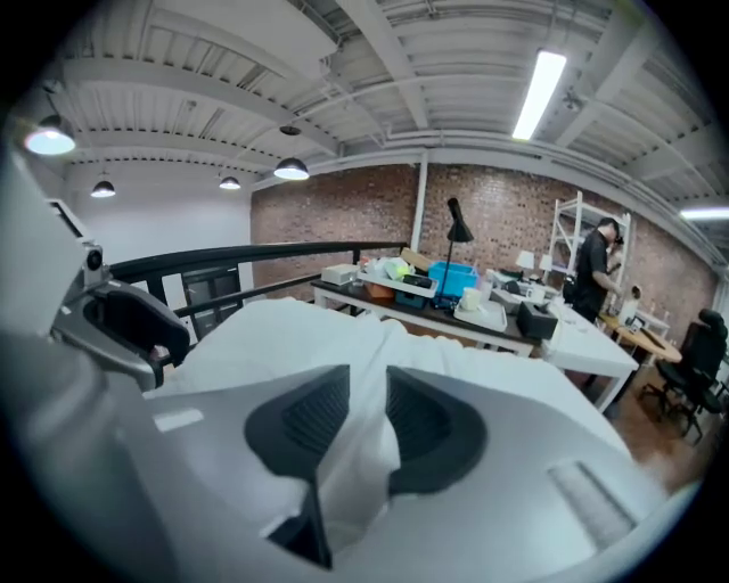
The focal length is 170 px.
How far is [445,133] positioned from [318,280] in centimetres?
254.5

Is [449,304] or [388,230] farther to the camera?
[388,230]

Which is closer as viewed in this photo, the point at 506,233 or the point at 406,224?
the point at 506,233

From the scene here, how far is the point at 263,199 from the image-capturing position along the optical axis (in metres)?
4.740

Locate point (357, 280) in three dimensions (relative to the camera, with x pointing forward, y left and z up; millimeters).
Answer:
(1062, 58, 18)

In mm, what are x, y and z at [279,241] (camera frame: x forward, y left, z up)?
(4628, 2529, 1214)

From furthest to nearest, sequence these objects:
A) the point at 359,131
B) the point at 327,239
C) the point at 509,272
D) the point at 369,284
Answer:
the point at 327,239, the point at 359,131, the point at 509,272, the point at 369,284

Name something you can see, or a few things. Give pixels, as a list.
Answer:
- cluttered table [456, 300]

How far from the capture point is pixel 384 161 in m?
2.742

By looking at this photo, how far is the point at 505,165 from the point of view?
1.854 meters

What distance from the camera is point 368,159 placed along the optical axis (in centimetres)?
287.1

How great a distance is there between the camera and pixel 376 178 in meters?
2.926

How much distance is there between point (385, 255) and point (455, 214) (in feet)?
8.122

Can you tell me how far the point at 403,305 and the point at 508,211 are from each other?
2596 millimetres

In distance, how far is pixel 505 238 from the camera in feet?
6.978

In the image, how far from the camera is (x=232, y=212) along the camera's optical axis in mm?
4501

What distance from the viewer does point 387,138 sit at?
229.0cm

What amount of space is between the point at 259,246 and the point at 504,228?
117.79 inches
